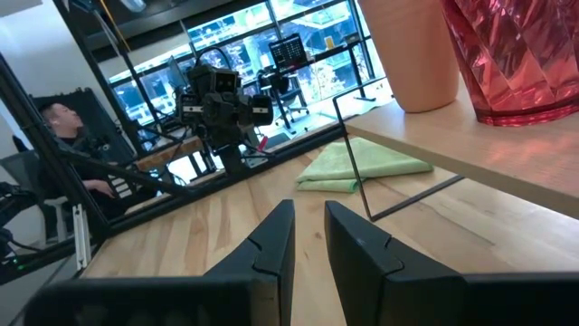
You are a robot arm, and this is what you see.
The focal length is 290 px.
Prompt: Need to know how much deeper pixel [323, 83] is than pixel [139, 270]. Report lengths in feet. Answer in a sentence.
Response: That's about 12.5 ft.

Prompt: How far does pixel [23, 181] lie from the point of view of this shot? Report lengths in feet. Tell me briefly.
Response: About 6.8 ft from the camera.

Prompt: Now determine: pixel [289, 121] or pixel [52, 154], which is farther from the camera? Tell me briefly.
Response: Farther: pixel [289, 121]

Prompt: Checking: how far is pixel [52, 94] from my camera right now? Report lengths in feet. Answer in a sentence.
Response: It's about 10.7 ft away.

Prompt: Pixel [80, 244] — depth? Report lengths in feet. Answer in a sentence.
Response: It's roughly 2.1 ft from the lens.

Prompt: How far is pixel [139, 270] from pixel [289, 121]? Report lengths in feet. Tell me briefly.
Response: Somewhere around 13.0 ft.

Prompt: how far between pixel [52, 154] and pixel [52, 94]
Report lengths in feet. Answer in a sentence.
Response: I'd say 11.3 ft.

